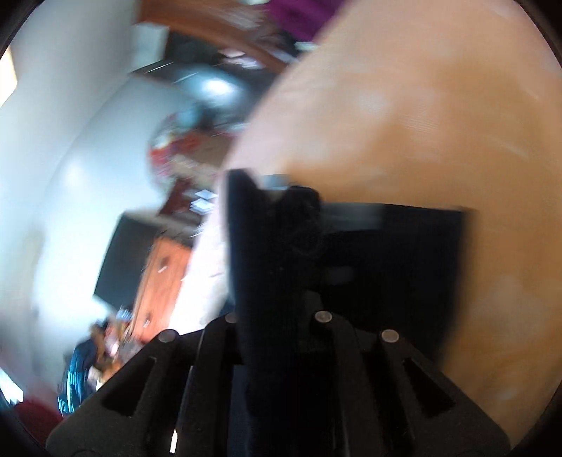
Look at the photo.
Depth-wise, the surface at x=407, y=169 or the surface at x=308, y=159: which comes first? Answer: Should be the surface at x=407, y=169.
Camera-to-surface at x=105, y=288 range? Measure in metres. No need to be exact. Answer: 1.34 metres, roughly.
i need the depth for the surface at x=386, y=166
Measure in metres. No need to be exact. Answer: Roughly 0.16 metres from the viewpoint.
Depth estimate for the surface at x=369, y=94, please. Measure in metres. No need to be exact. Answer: It's 0.20 metres away.
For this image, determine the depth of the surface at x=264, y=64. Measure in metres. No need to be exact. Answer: It's about 1.58 metres away.
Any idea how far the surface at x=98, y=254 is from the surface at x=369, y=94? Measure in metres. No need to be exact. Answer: About 2.21 metres, straight-line.
